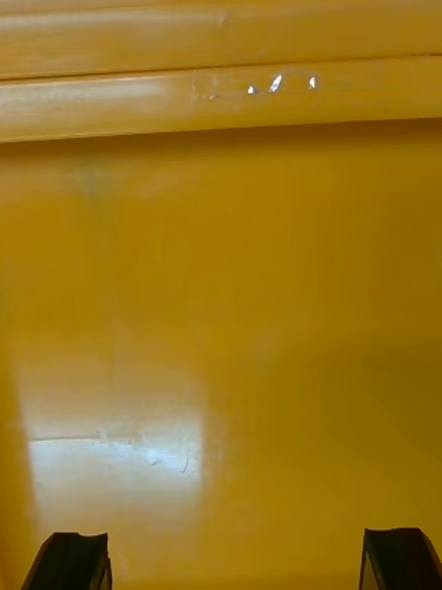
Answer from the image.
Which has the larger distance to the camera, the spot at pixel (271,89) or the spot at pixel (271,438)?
the spot at pixel (271,438)
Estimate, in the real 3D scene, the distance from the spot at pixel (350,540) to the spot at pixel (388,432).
0.065 meters
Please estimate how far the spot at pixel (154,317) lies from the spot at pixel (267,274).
0.050 meters
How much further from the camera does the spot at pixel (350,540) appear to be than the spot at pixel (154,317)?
0.042 meters
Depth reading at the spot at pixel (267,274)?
0.227 meters
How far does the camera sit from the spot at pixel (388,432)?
0.253 meters
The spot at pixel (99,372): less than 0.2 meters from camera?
no
